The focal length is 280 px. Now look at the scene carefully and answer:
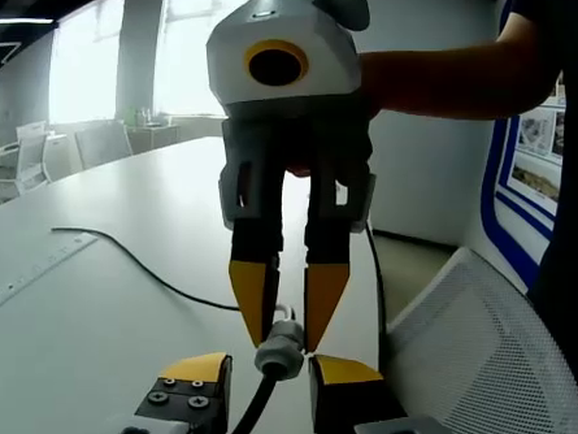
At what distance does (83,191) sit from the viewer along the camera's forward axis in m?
0.745

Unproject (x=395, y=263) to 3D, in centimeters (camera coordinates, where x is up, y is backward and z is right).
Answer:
(-37.4, -216.2, 89.6)

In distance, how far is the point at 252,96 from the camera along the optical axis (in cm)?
13.0

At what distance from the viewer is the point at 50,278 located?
1.122 ft

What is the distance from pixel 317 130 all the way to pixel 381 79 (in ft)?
0.298

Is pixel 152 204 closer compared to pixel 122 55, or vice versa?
pixel 152 204

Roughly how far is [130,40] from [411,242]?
3.970m

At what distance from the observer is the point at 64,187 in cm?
76.5

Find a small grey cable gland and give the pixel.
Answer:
[279,348]

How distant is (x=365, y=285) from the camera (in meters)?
0.466

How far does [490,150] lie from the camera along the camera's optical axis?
5.571ft

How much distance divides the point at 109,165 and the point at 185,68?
197.8 centimetres

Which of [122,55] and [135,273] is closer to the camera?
[135,273]

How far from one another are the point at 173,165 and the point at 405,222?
2.039 m

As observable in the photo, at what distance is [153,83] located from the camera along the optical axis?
8.544ft

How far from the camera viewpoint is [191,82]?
8.295ft

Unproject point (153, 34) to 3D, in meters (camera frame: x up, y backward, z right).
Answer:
(2.155, -2.389, -1.502)

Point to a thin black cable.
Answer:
[255, 409]

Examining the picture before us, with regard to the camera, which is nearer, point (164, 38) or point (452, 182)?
point (452, 182)
